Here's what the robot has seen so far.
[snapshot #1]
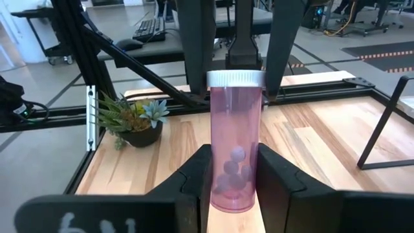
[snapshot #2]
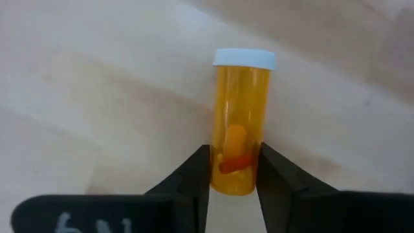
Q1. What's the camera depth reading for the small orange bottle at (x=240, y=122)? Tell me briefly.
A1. I'd estimate 89 millimeters.

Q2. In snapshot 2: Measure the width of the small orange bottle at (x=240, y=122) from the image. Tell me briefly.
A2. Looks like 22 millimeters.

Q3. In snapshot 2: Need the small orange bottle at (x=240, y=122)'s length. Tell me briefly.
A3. I'd say 63 millimeters.

